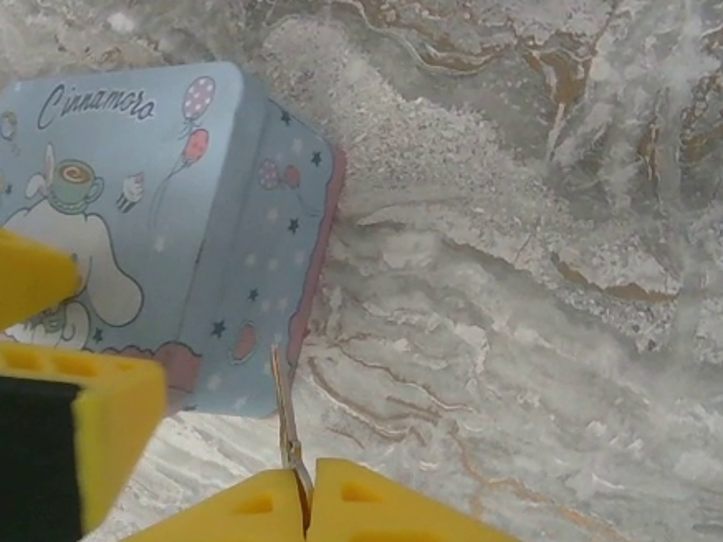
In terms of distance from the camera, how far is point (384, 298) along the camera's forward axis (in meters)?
0.26

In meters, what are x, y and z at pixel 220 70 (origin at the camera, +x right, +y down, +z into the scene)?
(-0.051, -0.073, 0.228)

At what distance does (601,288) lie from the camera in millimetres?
220

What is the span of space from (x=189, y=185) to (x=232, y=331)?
0.180 ft

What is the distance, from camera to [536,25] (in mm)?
254

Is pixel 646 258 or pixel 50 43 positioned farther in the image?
pixel 50 43

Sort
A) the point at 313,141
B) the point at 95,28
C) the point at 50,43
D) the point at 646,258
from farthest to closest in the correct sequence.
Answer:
the point at 50,43
the point at 95,28
the point at 313,141
the point at 646,258

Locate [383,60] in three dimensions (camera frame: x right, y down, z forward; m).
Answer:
(0.009, -0.094, 0.287)

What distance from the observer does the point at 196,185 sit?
219mm

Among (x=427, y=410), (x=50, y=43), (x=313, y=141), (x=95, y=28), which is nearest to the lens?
(x=427, y=410)

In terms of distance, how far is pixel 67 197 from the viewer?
0.26 meters

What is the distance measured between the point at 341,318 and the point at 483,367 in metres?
0.06

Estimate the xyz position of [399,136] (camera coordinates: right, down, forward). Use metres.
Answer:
(0.015, -0.057, 0.274)

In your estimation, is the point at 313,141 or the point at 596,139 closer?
the point at 596,139

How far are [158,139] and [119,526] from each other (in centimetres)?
18.8

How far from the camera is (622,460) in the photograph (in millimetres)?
205

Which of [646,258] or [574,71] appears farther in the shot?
[574,71]

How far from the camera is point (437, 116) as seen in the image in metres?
0.27

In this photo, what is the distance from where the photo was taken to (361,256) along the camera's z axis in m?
0.27

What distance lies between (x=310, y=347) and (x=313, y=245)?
43mm

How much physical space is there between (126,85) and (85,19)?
22.0 centimetres

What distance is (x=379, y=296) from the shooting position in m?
0.26

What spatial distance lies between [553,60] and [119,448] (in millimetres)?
203
